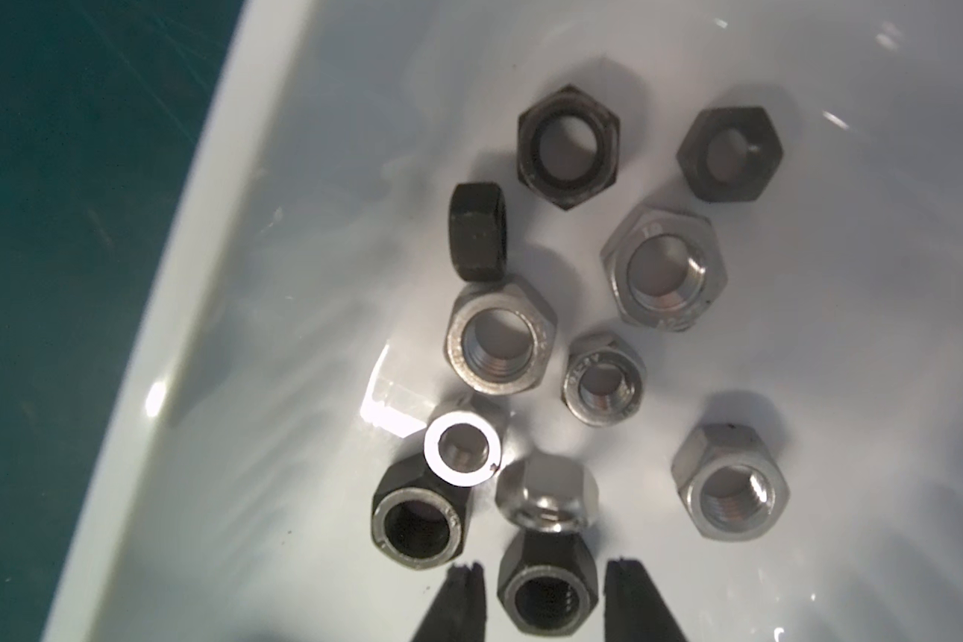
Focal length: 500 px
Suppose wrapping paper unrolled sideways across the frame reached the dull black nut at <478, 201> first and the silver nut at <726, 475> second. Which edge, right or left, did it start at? left
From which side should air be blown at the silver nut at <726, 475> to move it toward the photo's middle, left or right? right
